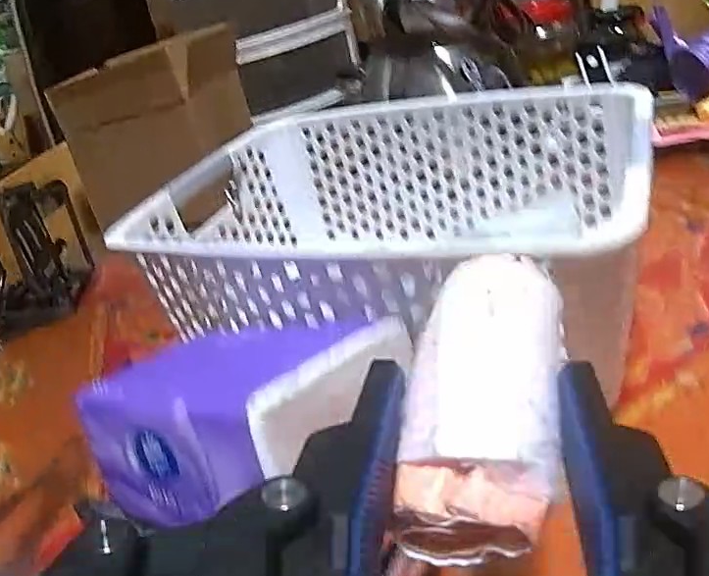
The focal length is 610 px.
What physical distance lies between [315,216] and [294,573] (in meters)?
0.45

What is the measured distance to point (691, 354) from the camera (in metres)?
0.30

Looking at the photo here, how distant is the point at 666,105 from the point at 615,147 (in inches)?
9.46

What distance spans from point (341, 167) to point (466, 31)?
0.15 m

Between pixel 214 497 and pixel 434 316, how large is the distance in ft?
0.39

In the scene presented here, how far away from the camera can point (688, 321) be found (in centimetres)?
32.6

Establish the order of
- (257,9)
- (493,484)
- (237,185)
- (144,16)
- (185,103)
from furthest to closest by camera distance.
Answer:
(144,16)
(257,9)
(185,103)
(237,185)
(493,484)

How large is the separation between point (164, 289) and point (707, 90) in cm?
54.3

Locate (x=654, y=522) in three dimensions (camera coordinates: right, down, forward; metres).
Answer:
(0.038, 0.032, 0.068)

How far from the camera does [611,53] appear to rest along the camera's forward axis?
1.986 ft

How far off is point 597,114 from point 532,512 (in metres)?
0.33

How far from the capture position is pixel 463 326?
0.407 feet

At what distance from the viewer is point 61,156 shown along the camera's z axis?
0.80m

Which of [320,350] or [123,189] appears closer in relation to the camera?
[320,350]

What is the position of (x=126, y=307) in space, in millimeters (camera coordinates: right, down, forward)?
(-222, 23, 553)

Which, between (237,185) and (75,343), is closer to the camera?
(237,185)

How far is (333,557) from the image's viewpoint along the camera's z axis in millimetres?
72

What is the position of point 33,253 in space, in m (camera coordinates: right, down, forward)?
(-0.329, -0.025, 0.550)

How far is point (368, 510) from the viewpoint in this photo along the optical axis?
0.08 meters

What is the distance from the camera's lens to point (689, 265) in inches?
14.57

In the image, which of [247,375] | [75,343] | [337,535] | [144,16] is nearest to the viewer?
[337,535]

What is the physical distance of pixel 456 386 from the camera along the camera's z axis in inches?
4.50

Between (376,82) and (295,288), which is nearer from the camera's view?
(295,288)
